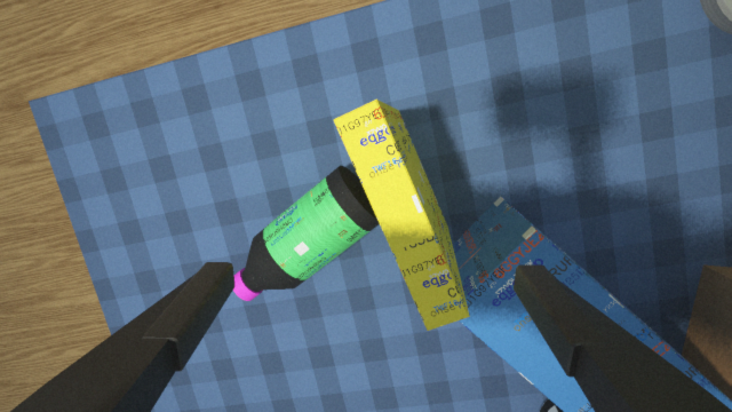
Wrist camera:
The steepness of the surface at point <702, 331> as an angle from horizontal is 90 deg.
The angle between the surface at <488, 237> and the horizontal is 90 deg.
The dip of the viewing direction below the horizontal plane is 76 deg.
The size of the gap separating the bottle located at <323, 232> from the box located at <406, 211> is 26mm.
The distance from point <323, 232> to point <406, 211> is 156mm.
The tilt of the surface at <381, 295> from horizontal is 0 deg.
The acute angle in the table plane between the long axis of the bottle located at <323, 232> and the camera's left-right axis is 39 deg.
